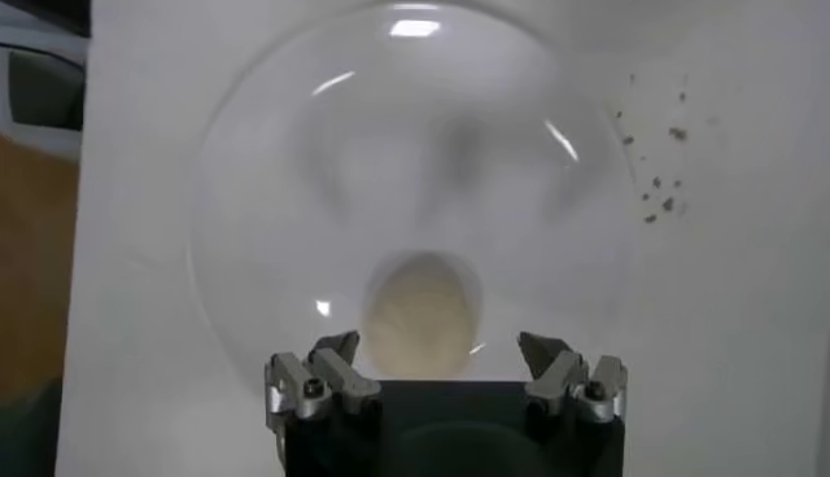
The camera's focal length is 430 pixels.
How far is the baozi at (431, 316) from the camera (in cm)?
32.1
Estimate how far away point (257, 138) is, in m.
0.296
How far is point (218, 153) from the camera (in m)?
0.293
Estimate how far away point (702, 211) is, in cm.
33.3
